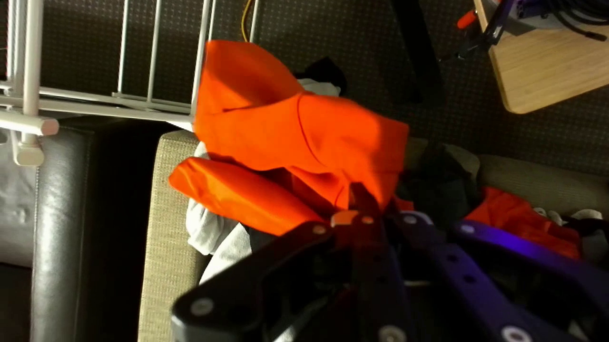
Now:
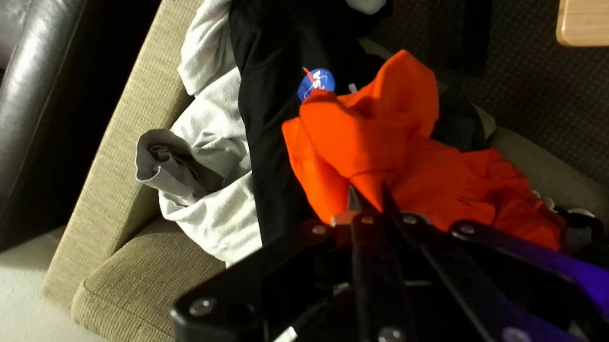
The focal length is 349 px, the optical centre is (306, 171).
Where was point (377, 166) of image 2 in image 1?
moved
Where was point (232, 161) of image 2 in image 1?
hidden
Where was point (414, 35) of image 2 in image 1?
[371, 86]
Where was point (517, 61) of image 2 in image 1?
[471, 75]
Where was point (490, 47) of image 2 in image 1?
[442, 72]
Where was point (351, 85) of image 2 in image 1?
hidden
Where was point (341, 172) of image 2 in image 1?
moved
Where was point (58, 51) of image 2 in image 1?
[73, 256]
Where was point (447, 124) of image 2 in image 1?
[439, 192]
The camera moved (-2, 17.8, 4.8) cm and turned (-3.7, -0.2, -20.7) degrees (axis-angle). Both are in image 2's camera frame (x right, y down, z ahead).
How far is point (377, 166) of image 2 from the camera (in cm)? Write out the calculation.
Same point in image 1: it moved, so can't triangulate
Estimated depth ~ 14.7 cm
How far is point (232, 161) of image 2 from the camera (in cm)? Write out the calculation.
Same point in image 1: hidden, so can't triangulate
Estimated depth ~ 62.0 cm
